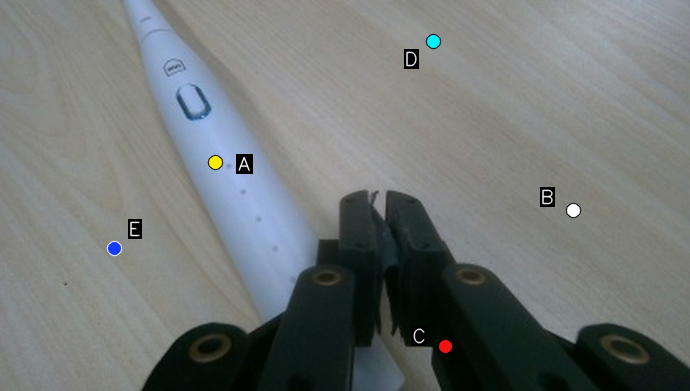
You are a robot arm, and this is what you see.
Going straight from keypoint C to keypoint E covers 12cm.
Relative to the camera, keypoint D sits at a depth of 15cm.
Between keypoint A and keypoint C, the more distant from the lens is keypoint A.
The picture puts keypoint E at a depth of 13cm.
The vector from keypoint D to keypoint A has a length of 10cm.
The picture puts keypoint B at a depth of 12cm.
